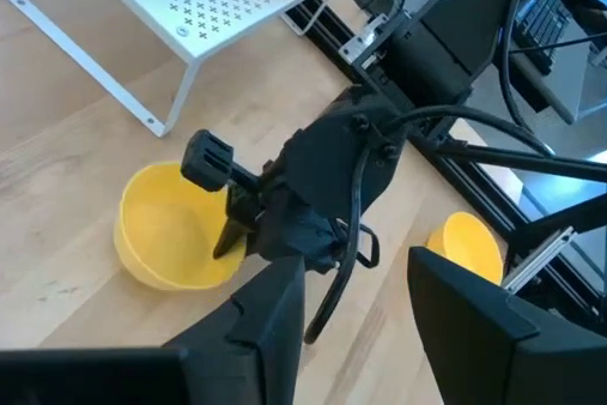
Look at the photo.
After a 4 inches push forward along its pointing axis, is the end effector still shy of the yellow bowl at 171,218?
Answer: Yes.
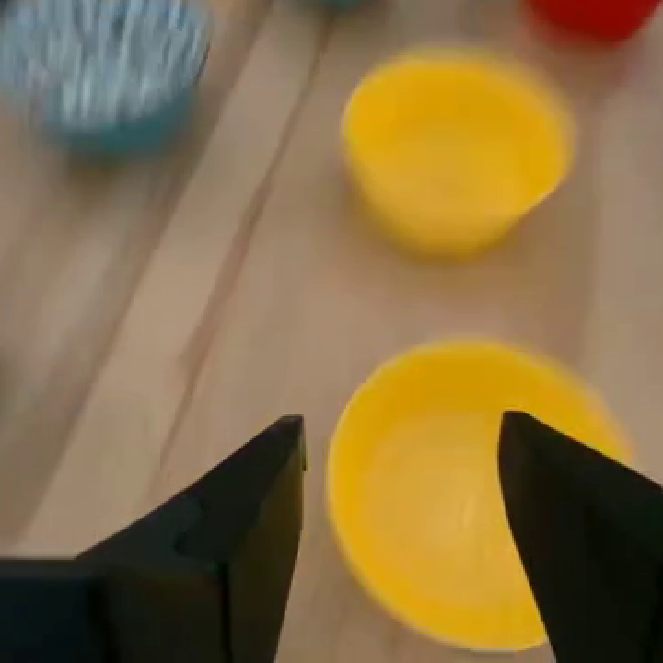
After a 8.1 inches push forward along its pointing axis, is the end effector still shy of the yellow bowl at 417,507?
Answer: No.
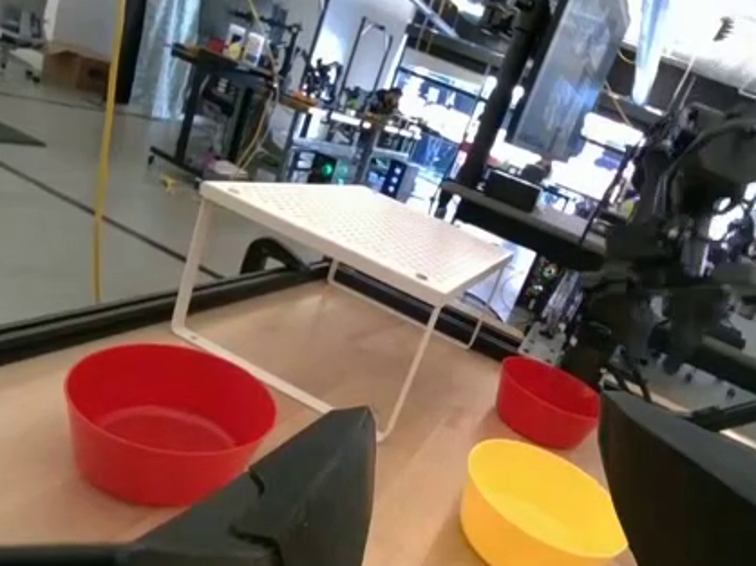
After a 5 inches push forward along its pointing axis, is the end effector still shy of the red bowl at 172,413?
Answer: Yes.
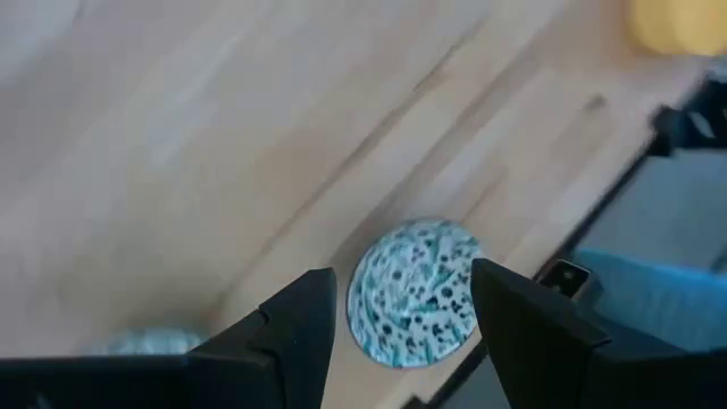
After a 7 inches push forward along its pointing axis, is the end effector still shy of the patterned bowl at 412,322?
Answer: No.
